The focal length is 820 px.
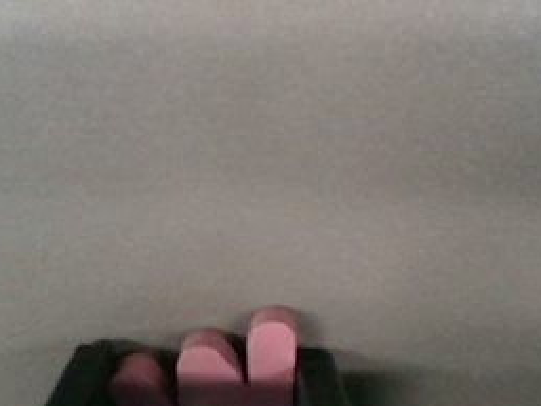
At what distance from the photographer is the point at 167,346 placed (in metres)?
0.160

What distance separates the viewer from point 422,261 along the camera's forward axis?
153mm

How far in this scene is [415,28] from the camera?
0.141 m

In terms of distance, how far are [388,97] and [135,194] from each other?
50mm

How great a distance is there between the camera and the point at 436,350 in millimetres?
157

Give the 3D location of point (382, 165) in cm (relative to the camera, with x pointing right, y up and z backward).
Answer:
(2.0, 0.7, -14.8)

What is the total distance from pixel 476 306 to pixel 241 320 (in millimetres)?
44

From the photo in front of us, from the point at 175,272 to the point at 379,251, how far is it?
0.126 ft

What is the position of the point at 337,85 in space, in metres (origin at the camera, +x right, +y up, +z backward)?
(0.012, 0.021, -0.145)

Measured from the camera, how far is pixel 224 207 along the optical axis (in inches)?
5.99

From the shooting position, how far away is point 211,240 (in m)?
0.154

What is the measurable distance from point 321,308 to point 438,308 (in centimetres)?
2.2

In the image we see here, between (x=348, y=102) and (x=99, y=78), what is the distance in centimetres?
4.5

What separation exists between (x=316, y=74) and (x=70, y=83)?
0.045 meters

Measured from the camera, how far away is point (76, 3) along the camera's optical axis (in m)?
0.144

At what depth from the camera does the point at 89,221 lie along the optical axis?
0.507ft

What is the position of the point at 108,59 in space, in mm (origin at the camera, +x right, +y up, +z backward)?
(-29, 26, -146)

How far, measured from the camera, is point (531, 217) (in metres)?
0.149
